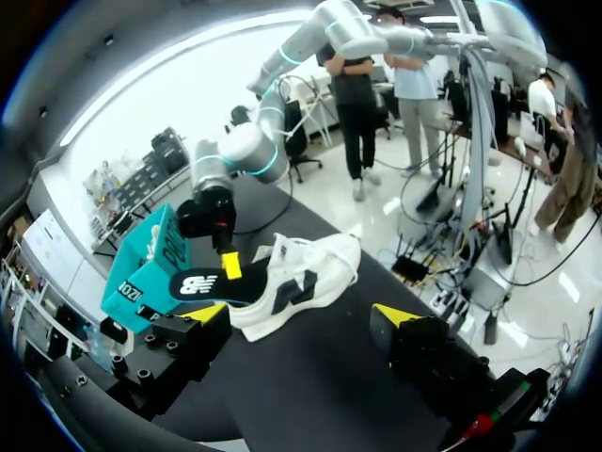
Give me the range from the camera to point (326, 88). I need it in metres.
Maybe 2.968 metres.
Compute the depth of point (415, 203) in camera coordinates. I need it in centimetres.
I'd say 101.7 centimetres.
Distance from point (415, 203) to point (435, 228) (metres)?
It's about 0.202 metres.
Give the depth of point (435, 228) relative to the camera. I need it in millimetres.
I'd estimate 883 millimetres.
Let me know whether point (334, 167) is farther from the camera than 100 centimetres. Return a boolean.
true
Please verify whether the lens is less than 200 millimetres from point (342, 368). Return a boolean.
false
